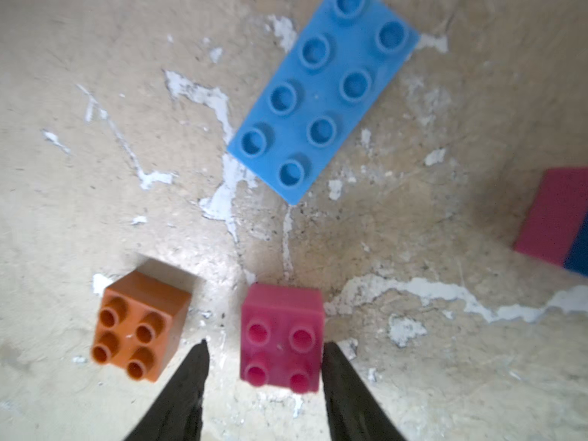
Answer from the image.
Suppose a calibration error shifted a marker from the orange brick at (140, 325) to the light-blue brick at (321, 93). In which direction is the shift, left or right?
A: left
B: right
B: right

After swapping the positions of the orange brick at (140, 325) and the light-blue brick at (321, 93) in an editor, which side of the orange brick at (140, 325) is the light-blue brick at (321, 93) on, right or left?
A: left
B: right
A: left

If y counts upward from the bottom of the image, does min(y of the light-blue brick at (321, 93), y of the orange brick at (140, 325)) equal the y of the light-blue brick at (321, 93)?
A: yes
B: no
B: no

